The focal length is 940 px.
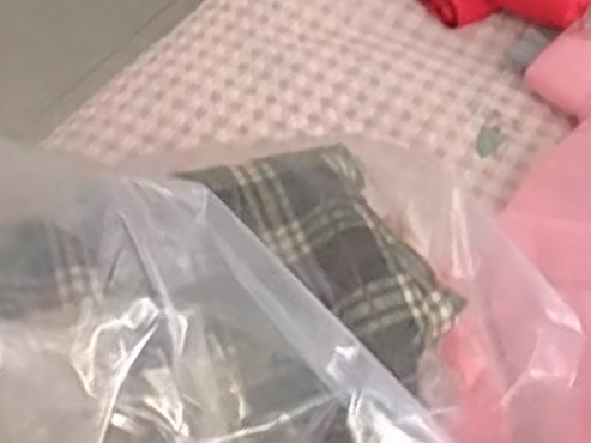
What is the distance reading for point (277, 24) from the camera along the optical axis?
1.002m

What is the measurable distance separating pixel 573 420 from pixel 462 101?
15.94 inches

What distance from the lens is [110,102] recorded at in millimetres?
917

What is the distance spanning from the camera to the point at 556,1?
0.957 meters

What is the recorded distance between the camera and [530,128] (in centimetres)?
93.1

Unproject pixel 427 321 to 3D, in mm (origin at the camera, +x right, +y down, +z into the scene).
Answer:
(71, 54, 510)

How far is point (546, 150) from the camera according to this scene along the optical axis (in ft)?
2.972

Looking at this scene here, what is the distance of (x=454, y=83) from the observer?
0.971 metres

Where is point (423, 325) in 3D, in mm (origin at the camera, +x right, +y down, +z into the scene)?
(69, 56, 508)

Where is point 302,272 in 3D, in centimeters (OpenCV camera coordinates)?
(0.4, 2.9, 53.5)

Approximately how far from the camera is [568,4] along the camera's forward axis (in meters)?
0.953

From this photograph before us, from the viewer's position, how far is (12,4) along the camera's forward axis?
6.726ft

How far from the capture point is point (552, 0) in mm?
959
